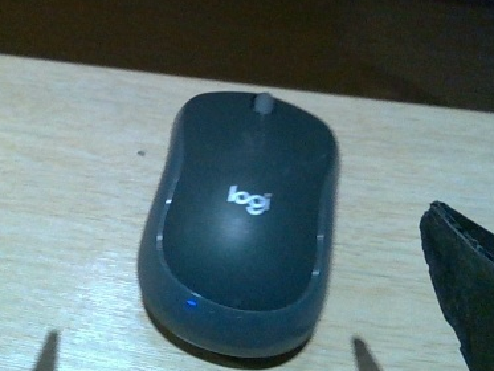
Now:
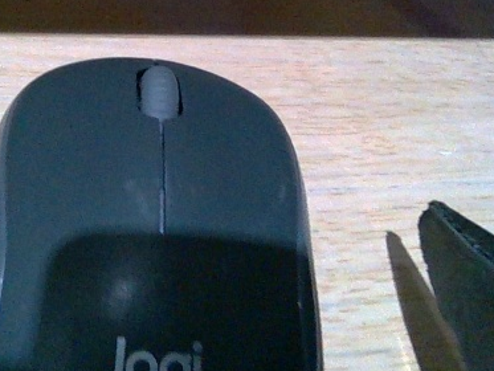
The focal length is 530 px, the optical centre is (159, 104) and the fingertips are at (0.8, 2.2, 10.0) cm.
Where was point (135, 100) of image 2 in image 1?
[250, 105]
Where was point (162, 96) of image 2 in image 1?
[264, 105]
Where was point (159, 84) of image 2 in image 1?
[263, 100]
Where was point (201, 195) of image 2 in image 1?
[280, 144]
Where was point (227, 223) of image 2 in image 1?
[291, 157]
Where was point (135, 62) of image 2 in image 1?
[253, 93]
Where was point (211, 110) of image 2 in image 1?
[290, 116]
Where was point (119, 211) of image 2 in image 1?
[238, 143]
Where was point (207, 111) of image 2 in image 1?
[287, 116]
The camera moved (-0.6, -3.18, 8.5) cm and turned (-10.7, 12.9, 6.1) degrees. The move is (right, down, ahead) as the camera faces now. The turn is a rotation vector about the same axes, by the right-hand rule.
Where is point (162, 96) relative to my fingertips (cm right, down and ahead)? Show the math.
Same point in image 1: (264, 105)
Lens distortion: small
Corrected for the turn = (264, 105) rotated by (10.7, -12.9, -6.1) degrees = (138, 1)
Disparity in y = 1 − 96 = -95 px
Pixels from centre = 1 − 104 = -103 px
Depth = (focal length × move down − pixels from centre × move ahead) / disparity = (530 × (-3.18) − (-103) × 8.5) / (-95) = (-1685.4 − (-875.5)) / (-95) = -809.9 / (-95) = 8.5 cm
Right of the camera = (x − centre x) × depth / focal length = (162 − 159) × 8.5 / 530 = 0.0 cm
Down from the camera = (y − centre y) × depth / focal length = (96 − 104) × 8.5 / 530 = -0.1 cm
Offset = (right, down, depth) − fingertips = (0.0, -0.1, 8.5) − (0.8, 2.2, 10.0) = (-0.8, -2.3, -1.5) cm
If I closed now, would that point be between the fingertips? no
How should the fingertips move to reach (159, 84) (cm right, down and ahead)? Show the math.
Same point in image 1: (263, 100)
Lens distortion: small
Corrected for the turn = (263, 100) rotated by (10.7, -12.9, -6.1) degrees = (137, -4)
Disparity in y = -4 − 84 = -88 px
Pixels from centre = -4 − 104 = -108 px
Depth = (focal length × move down − pixels from centre × move ahead) / disparity = (530 × (-3.18) − (-108) × 8.5) / (-88) = (-1685.4 − (-918)) / (-88) = -767.4 / (-88) = 8.7 cm
Right of the camera = (x − centre x) × depth / focal length = (159 − 159) × 8.7 / 530 = 0.0 cm
Down from the camera = (y − centre y) × depth / focal length = (84 − 104) × 8.7 / 530 = -0.3 cm
Offset = (right, down, depth) − fingertips = (0.0, -0.3, 8.7) − (0.8, 2.2, 10.0) = (-0.8, -2.5, -1.3) cm
If I closed now, would that point be between the fingertips? no
